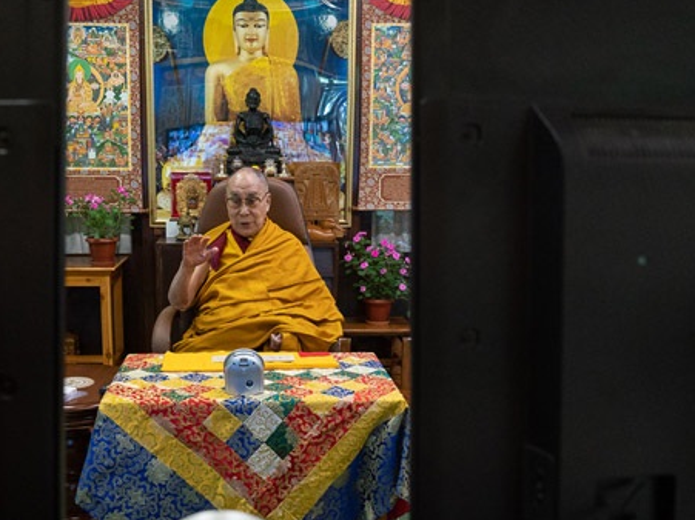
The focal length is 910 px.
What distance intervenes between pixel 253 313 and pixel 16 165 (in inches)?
100.0

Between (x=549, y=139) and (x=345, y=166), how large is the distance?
418 centimetres

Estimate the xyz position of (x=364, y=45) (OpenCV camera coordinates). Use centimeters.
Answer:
(8, -107, 459)

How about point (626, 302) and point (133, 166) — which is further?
point (133, 166)

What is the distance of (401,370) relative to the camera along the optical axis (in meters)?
4.23

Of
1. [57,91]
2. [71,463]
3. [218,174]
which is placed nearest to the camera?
[57,91]

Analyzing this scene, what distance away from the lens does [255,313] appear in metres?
3.04

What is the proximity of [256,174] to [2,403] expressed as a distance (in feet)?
8.95

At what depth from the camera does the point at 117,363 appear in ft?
14.6

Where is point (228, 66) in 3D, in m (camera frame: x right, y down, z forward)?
(-0.59, -0.97, 4.55)

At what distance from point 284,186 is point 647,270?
119 inches

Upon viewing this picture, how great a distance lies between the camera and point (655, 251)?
515mm

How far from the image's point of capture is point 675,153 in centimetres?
53

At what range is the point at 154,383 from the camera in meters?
2.29

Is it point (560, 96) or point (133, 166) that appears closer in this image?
point (560, 96)

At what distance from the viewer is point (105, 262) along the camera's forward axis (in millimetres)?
4326

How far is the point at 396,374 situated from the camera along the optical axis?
4.27 metres

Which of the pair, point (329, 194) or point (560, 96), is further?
point (329, 194)

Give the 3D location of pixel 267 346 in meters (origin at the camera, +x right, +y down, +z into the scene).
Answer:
(-0.26, 0.29, 2.98)

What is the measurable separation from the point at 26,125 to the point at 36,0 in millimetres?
70

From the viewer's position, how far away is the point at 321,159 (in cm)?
463

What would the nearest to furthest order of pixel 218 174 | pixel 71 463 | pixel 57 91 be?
pixel 57 91
pixel 71 463
pixel 218 174

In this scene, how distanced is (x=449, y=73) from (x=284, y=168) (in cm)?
403
